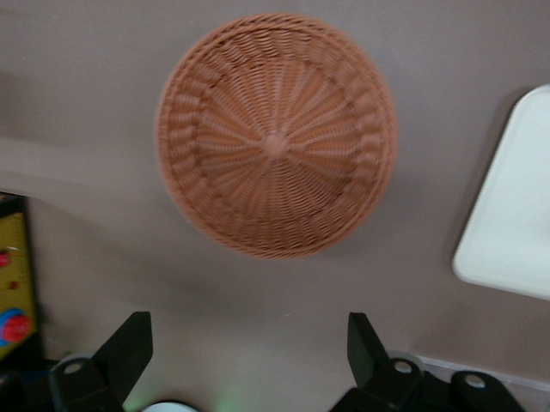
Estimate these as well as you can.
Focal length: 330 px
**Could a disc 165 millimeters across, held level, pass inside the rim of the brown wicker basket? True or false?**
true

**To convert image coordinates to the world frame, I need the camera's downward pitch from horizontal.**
71°

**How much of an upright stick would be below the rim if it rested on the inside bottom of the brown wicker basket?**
47 millimeters

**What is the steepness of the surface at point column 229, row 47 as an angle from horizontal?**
54°

